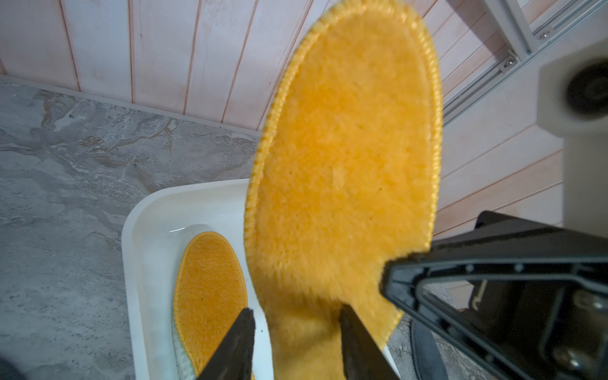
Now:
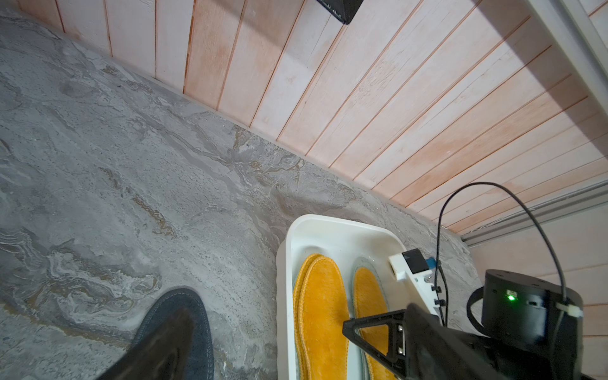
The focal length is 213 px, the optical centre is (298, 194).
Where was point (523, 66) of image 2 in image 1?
out of view
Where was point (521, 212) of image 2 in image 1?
hidden
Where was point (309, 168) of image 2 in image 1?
[186, 128]
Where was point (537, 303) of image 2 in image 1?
moved
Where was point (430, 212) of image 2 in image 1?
hidden
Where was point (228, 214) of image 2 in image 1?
[49, 224]
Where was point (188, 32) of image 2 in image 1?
out of view
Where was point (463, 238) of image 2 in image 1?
hidden
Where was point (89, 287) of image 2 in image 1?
out of view
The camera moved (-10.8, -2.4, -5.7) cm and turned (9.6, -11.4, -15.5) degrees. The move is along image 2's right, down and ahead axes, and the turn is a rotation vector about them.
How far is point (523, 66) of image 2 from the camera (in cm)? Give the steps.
In image 1: out of view, so can't triangulate
Depth by eye ≈ 34.3 cm
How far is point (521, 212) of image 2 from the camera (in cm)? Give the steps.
In image 1: hidden, so can't triangulate
Depth by eye ≈ 58.8 cm
